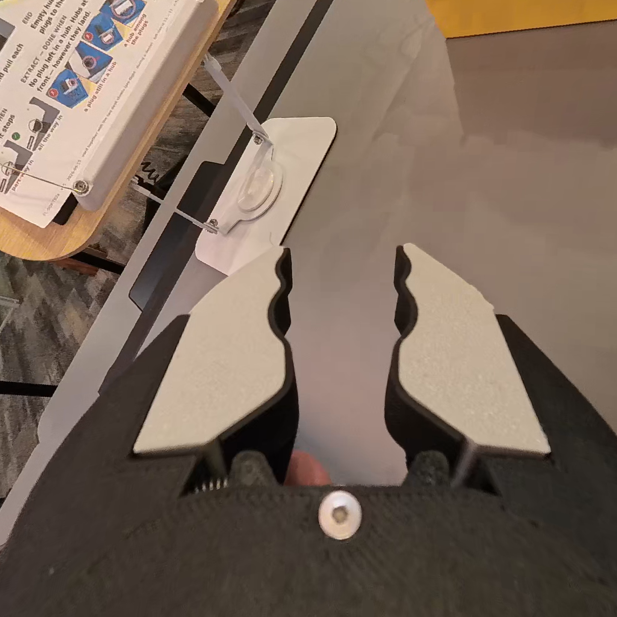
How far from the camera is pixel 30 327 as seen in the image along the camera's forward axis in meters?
3.14

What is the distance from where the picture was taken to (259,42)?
0.59m

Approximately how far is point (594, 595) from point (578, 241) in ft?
0.76

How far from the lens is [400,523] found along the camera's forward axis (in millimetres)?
50

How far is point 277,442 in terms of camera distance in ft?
0.26

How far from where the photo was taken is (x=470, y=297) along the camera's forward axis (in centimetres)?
9.3

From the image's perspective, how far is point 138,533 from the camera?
0.05 metres

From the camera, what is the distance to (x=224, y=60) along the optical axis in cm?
248.0

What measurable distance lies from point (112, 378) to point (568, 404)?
0.58 m

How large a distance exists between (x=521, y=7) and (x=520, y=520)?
0.37 meters

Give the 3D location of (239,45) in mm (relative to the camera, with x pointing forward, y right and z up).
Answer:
(2406, -488, 1937)

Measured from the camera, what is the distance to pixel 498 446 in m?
0.06

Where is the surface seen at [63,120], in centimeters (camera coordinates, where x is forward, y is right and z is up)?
(29.7, -20.2, 16.0)

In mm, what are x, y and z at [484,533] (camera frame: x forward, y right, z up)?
(48, 25, -30)

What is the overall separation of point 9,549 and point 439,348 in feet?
0.26

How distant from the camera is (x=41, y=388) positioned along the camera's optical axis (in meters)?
1.66
